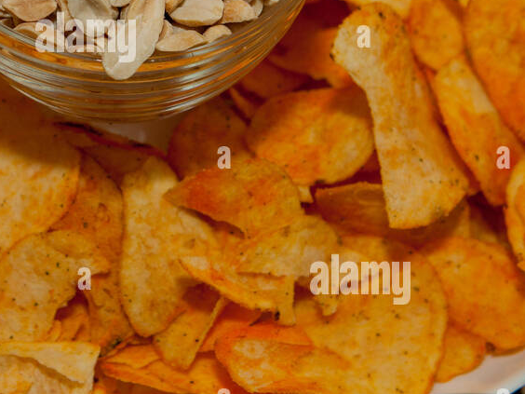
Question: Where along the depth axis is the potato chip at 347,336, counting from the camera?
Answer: 45.1 centimetres

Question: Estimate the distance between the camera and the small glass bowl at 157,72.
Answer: 41.0 centimetres

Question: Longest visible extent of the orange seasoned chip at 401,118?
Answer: 5.9 centimetres

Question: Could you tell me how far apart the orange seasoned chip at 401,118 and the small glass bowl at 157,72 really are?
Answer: 8.1 centimetres

